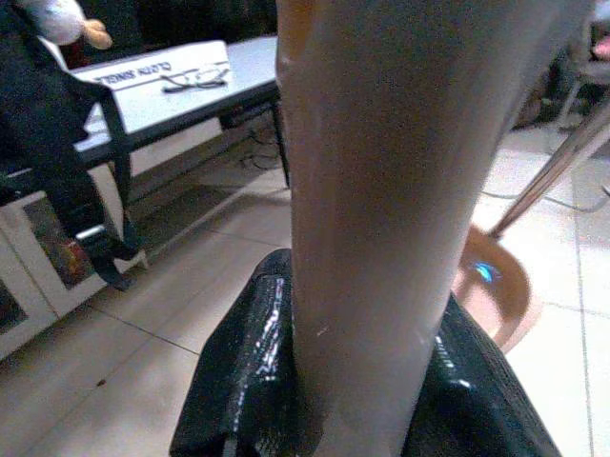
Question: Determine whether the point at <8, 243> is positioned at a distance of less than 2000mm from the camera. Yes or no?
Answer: yes

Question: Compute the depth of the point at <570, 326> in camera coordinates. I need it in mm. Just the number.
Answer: 932

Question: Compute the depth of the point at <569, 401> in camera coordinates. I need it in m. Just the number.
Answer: 0.789

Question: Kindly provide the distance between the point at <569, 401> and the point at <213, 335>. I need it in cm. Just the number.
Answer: 96.5

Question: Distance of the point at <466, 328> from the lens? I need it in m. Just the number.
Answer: 0.061

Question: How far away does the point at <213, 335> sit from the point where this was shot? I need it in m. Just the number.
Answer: 0.065

